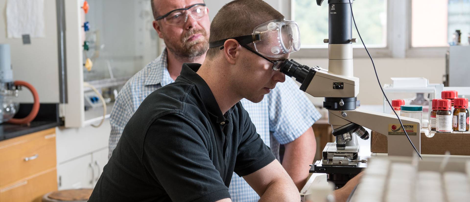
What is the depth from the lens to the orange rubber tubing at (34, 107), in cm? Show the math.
Opposite edges: (26, 81), (19, 124)
Actual size across the view ≈ 27.4 cm
Size in the image = √((26 - 19)² + (124 - 81)²) = 44 px
Focal length ≈ 440 px
Depth = focal length × actual size / size in the image = 440 × 27.4 / 44 = 274.0 cm
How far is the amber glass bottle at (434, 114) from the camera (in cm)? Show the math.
Opposite edges: (434, 98), (432, 130)
Actual size across the view ≈ 10.2 cm
Size in the image = √((434 - 432)² + (130 - 98)²) = 32 px
Depth = focal length × actual size / size in the image = 440 × 10.2 / 32 = 140.2 cm
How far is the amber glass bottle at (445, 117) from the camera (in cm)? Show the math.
Opposite edges: (444, 98), (444, 132)
Actual size across the view ≈ 10.4 cm
Size in the image = 132 - 98 = 34 px
Depth = focal length × actual size / size in the image = 440 × 10.4 / 34 = 134.6 cm
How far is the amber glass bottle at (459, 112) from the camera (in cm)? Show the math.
Opposite edges: (460, 97), (460, 131)
Actual size across the view ≈ 10.6 cm
Size in the image = 131 - 97 = 34 px
Depth = focal length × actual size / size in the image = 440 × 10.6 / 34 = 137.2 cm
